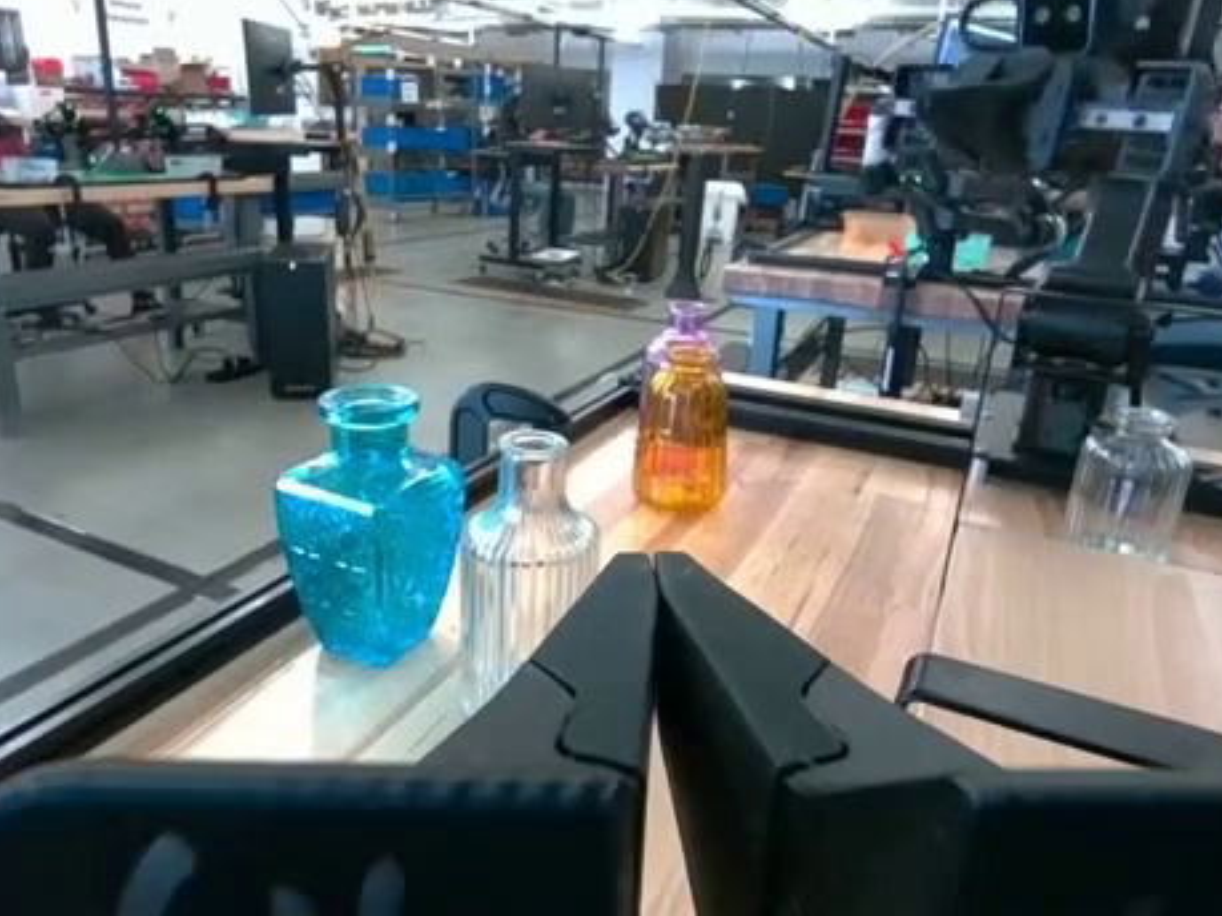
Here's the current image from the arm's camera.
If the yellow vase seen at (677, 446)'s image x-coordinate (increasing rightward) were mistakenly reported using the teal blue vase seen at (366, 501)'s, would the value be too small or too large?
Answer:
too small
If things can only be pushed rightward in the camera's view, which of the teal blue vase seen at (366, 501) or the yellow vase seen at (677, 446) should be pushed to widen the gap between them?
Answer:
the yellow vase
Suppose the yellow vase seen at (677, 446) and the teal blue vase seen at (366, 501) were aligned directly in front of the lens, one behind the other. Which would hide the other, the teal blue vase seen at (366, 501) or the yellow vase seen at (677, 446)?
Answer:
the teal blue vase
